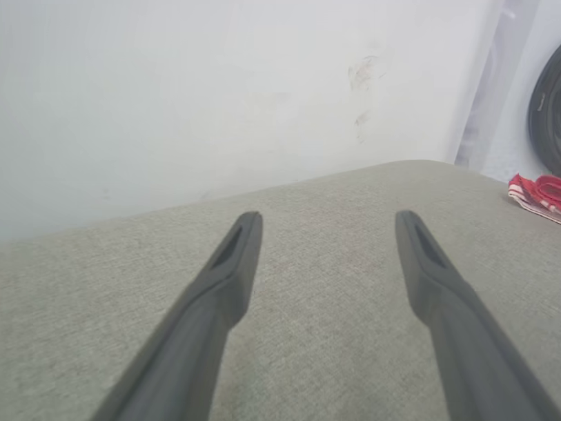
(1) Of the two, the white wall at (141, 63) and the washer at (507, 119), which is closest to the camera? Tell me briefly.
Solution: Going with the white wall.
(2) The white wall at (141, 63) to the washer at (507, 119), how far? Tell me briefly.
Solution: It's about 81.0 centimeters.
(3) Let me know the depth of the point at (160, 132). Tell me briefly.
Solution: The camera is 48.8 centimeters from the point at (160, 132).
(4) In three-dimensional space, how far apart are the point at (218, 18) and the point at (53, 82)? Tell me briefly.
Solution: Somewhere around 21.0 centimeters.
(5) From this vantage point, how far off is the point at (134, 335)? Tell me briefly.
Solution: The depth is 18.8 centimeters.
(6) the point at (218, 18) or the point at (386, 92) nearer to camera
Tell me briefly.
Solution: The point at (218, 18) is in front.
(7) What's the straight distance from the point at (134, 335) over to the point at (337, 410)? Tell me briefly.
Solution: roughly 10.9 centimeters
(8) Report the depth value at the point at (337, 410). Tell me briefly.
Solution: 15.1 centimeters or so.
